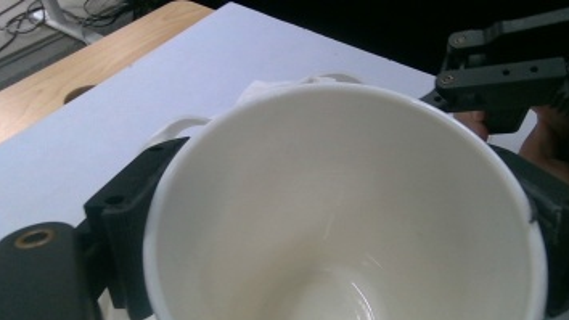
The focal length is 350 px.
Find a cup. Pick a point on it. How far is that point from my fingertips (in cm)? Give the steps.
Where the fingertips would meet: at (316, 177), depth ≈ 10.8 cm
Cup: at (346, 242), depth ≈ 12.1 cm
Ahead = object depth - fingertip depth = 12.1 - 10.8 = 1.3 cm
Right of the fingertips ≈ 1.1 cm
Down from the fingertips ≈ 2.2 cm
Straight-line distance = √(ahead² + right² + down²) = √(1.3² + 1.1² + 2.2²) = 2.8 cm
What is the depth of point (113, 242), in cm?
7.0
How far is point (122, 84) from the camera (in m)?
0.377
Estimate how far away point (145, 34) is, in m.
0.477
